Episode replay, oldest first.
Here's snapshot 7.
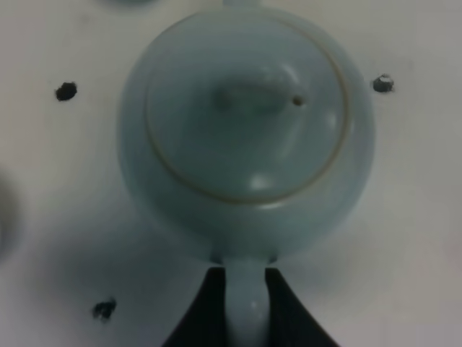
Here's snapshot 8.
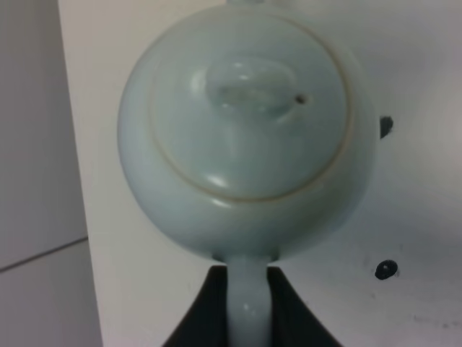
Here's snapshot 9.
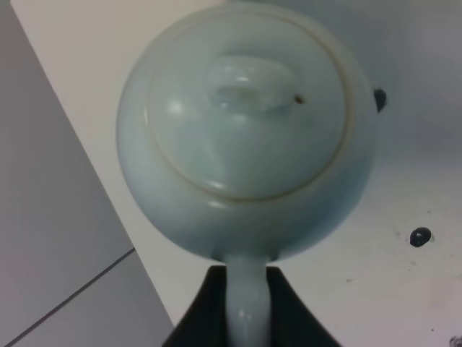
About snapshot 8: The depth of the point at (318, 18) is 22.1 centimetres.
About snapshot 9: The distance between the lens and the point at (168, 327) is 51.0 centimetres.
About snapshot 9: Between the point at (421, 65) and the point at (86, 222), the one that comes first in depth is the point at (421, 65).
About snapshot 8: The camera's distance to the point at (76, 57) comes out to 30.2 centimetres.
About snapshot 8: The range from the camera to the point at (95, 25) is 28.8 centimetres.
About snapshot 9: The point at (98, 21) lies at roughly 25.9 centimetres from the camera.
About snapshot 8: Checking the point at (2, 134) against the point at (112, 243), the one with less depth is the point at (112, 243).
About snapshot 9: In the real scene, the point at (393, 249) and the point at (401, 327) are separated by 5.0 centimetres, point to point.
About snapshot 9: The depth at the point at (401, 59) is 18.7 centimetres.
